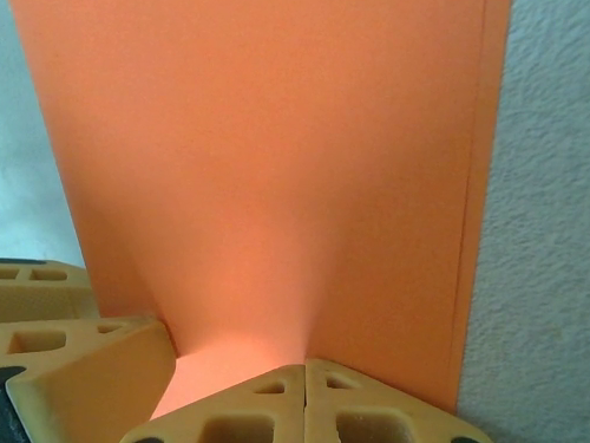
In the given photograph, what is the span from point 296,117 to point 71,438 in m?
0.070

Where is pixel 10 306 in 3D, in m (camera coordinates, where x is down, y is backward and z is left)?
(0.023, -0.125, 0.076)

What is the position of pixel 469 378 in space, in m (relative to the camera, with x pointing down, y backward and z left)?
(0.023, -0.068, -0.026)

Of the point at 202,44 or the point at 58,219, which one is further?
the point at 58,219

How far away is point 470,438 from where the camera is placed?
0.207ft

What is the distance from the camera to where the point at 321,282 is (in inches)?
3.19

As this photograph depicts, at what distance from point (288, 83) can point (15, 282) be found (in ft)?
0.331

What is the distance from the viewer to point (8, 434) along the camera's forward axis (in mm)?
80

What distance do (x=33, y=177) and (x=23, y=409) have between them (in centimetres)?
10.8

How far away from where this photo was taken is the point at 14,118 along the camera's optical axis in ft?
0.513

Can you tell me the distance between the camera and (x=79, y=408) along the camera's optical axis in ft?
0.286

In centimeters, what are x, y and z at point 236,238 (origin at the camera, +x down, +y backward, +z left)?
(0.3, -9.0, 1.1)

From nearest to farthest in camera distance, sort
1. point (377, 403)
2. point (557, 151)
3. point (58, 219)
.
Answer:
point (557, 151)
point (377, 403)
point (58, 219)

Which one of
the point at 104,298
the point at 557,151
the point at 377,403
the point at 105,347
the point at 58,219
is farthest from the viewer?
the point at 58,219

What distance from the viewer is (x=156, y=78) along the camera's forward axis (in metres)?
0.085

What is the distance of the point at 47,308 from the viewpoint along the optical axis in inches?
5.07

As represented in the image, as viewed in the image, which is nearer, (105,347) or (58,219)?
(105,347)

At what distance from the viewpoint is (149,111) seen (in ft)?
0.295

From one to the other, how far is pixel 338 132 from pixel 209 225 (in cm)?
3.7

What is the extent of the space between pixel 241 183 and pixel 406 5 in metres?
0.042

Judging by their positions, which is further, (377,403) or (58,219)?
(58,219)

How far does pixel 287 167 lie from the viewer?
0.249 feet
